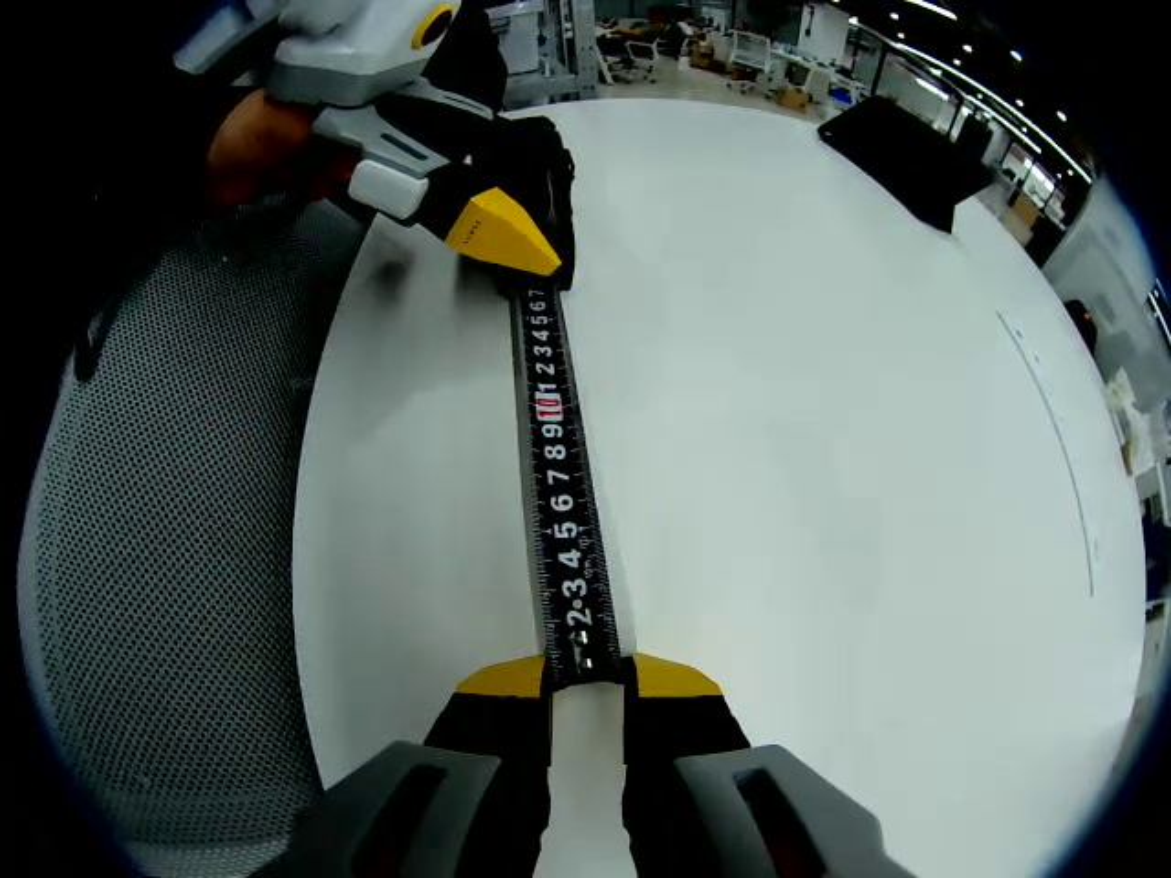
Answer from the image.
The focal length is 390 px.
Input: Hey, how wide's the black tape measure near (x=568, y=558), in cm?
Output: 2.2
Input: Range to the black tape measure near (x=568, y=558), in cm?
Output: 12.0
